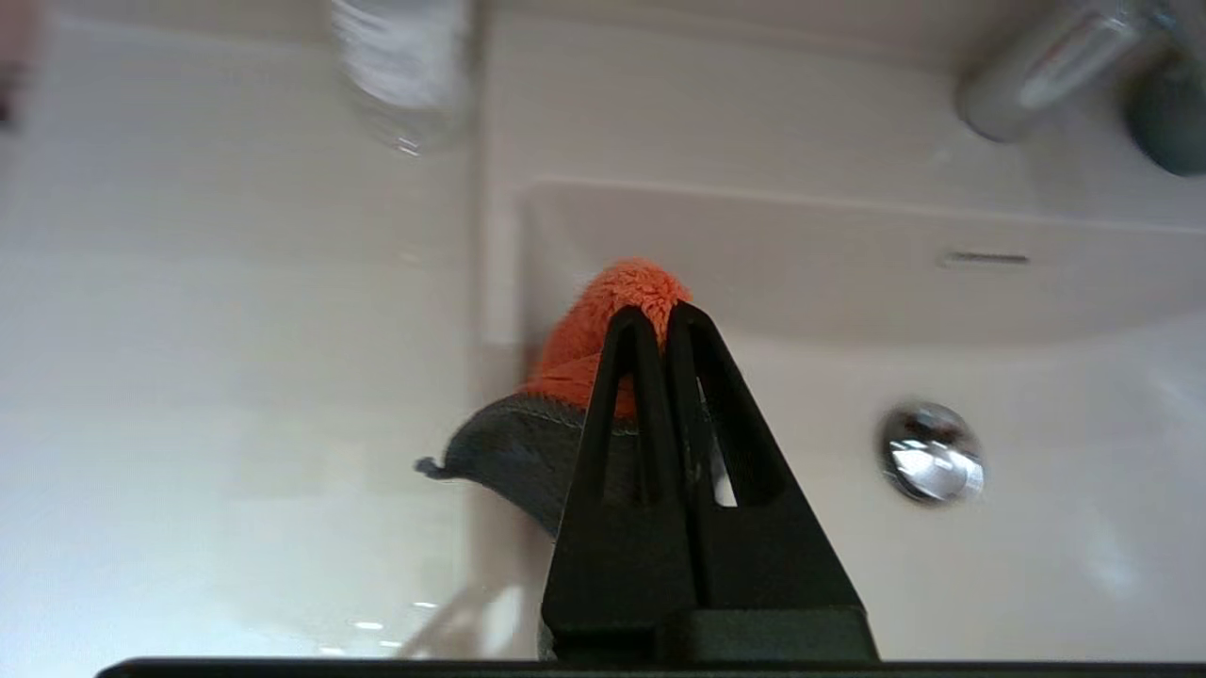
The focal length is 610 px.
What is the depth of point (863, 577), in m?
0.361
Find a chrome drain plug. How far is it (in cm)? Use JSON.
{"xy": [931, 445], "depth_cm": 40.2}
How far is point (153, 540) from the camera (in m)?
0.249
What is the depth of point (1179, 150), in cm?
39.1
